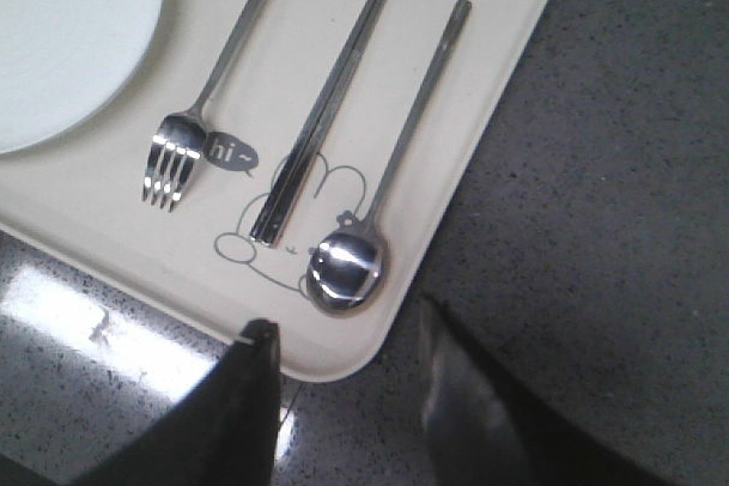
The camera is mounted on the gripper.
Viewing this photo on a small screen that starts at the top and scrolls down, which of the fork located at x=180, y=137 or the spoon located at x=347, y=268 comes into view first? the fork
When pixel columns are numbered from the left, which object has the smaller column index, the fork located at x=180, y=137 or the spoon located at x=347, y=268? the fork
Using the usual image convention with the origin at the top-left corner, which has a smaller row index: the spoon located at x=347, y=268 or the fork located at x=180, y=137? the fork
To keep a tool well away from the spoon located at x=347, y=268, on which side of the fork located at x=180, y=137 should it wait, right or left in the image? left
